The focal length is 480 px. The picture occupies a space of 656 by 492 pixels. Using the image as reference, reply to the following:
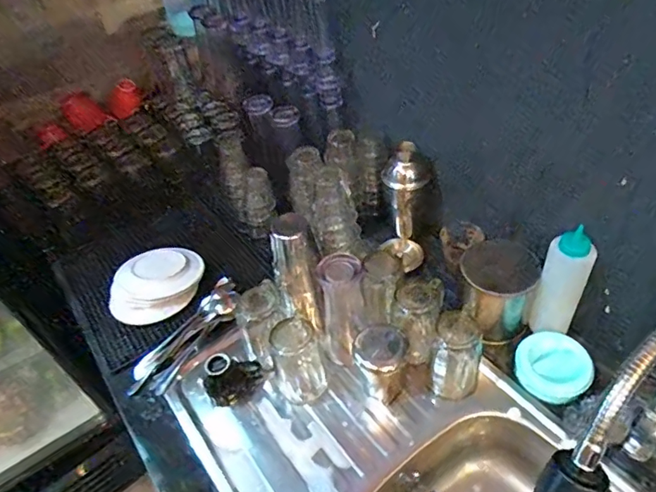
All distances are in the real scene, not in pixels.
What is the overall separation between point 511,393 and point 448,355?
0.127 meters

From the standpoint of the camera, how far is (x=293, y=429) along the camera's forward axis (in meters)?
0.668

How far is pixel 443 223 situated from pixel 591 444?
0.534 m

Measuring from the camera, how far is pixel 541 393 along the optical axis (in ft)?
2.155

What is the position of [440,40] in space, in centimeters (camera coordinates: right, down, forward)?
(19.1, -34.8, 79.6)

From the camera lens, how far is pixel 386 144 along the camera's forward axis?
2.910 ft

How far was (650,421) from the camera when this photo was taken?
1.813 ft

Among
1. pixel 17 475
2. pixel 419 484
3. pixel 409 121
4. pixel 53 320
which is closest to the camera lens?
pixel 419 484

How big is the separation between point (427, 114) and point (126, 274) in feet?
1.951

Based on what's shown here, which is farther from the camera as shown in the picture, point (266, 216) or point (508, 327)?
point (266, 216)

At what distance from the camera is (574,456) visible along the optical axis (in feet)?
1.143

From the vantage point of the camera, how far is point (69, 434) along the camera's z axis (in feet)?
4.265

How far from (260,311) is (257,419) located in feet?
0.495

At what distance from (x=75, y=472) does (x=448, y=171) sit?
4.051ft

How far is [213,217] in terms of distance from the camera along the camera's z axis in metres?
0.964

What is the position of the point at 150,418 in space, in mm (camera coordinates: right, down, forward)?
(-256, 251, 720)

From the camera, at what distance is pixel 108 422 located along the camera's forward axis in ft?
4.365

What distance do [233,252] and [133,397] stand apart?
1.160 feet

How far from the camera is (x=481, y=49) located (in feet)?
2.513

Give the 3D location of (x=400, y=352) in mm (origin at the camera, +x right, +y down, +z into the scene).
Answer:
(97, 143, 635)

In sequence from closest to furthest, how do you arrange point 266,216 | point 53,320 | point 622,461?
point 622,461
point 266,216
point 53,320

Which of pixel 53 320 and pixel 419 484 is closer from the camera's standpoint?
pixel 419 484
